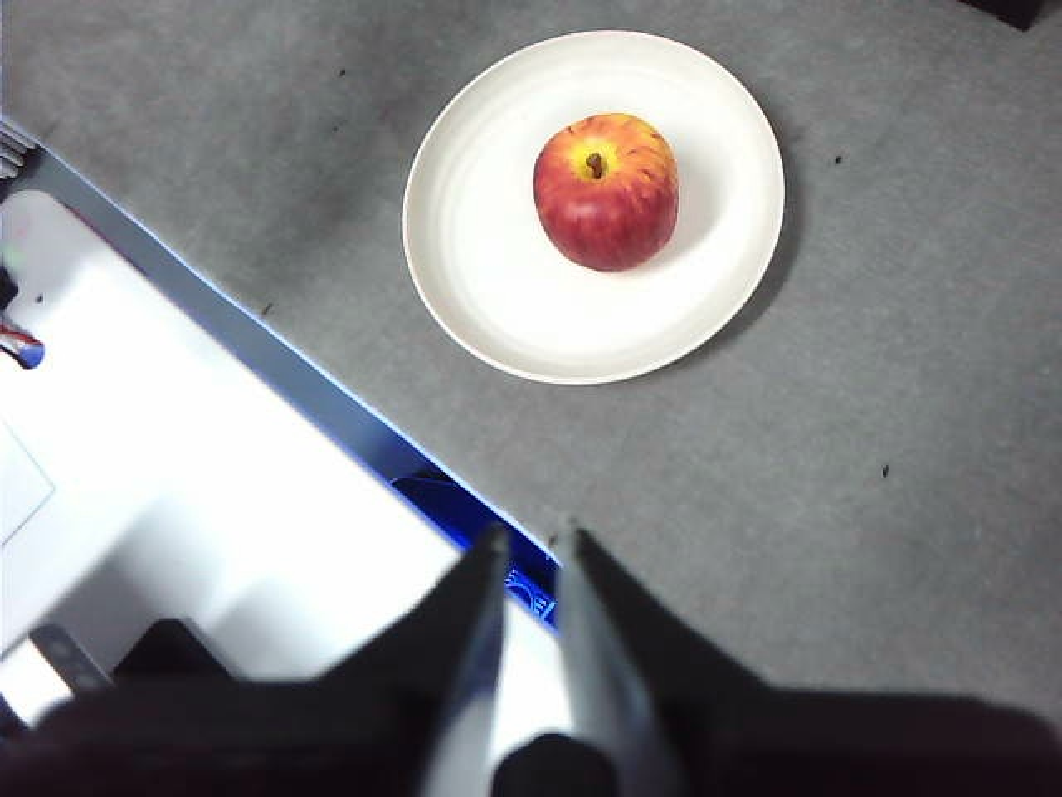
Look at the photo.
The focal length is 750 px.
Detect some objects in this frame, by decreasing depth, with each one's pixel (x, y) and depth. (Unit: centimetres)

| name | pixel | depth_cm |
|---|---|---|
| black plastic part | [9, 289] | 47.5 |
| white plate | [478, 254] | 41.6 |
| red apple | [606, 188] | 34.3 |

